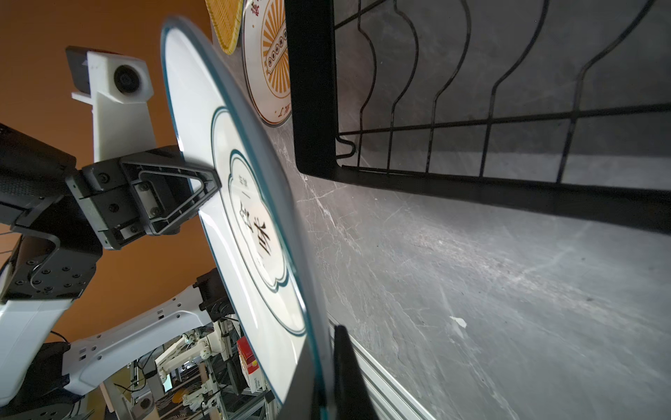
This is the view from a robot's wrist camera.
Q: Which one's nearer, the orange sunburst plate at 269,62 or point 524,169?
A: point 524,169
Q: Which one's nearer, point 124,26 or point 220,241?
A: point 220,241
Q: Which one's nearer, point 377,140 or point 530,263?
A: point 530,263
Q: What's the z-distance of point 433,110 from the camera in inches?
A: 7.2 inches
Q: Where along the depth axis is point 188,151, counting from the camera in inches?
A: 6.9 inches
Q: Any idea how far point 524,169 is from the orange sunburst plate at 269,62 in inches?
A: 14.2 inches
